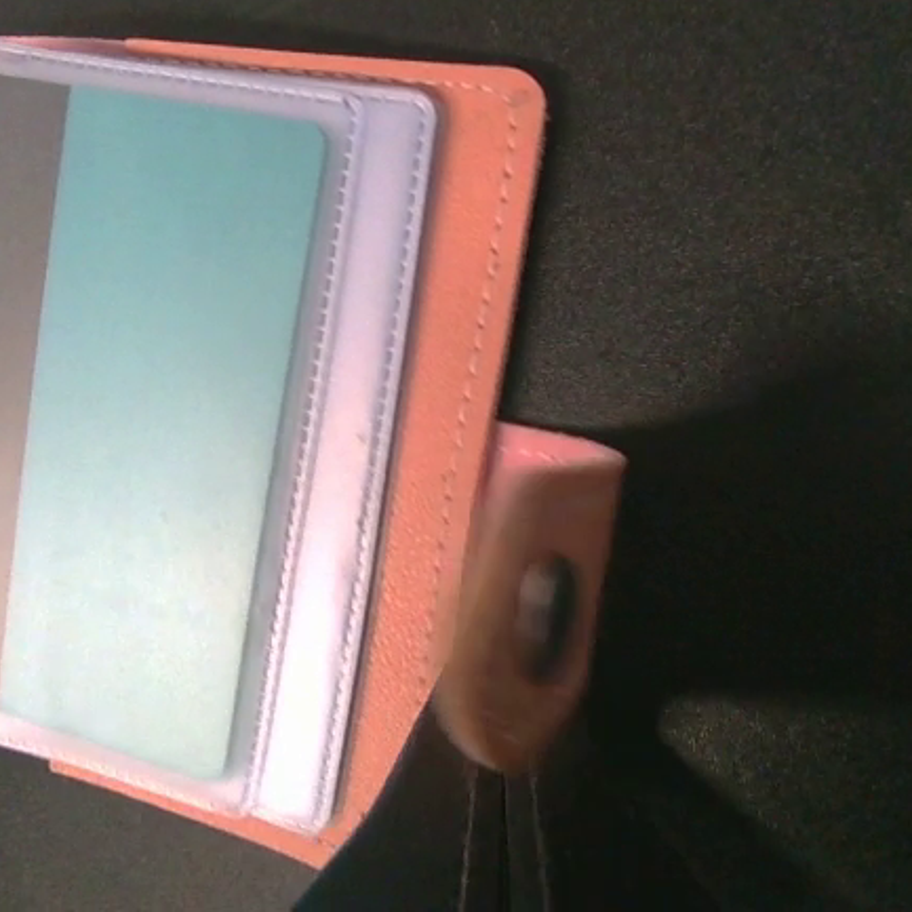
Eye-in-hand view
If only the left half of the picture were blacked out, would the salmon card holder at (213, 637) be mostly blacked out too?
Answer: Yes.
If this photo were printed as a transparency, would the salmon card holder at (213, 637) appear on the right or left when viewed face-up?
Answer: Left.
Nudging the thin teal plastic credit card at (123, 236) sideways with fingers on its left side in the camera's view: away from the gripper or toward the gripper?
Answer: Toward the gripper.
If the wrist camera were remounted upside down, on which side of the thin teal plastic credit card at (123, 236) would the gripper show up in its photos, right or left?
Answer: Left.
